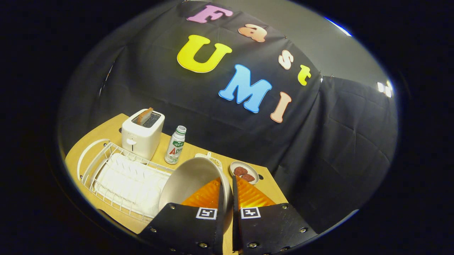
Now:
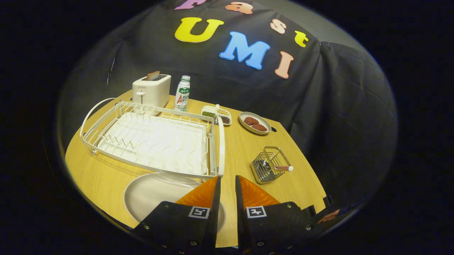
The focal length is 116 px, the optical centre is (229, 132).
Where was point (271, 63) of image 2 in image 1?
[269, 106]
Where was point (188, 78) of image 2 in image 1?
[183, 130]
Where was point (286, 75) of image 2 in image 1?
[280, 120]
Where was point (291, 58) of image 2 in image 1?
[289, 99]
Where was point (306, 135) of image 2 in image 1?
[290, 176]
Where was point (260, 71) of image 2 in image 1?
[256, 115]
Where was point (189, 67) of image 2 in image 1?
[186, 102]
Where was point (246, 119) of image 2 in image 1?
[236, 170]
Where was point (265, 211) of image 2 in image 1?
on the gripper
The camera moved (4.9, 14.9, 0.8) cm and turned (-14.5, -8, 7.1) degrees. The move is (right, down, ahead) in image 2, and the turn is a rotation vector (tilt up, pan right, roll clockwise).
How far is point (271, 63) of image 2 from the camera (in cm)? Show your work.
In image 1: (269, 106)
Lens distortion: too large to triangulate
Estimated depth ≈ 71.4 cm
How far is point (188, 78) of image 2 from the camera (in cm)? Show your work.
In image 1: (183, 130)
Lens distortion: too large to triangulate
Estimated depth ≈ 37.3 cm
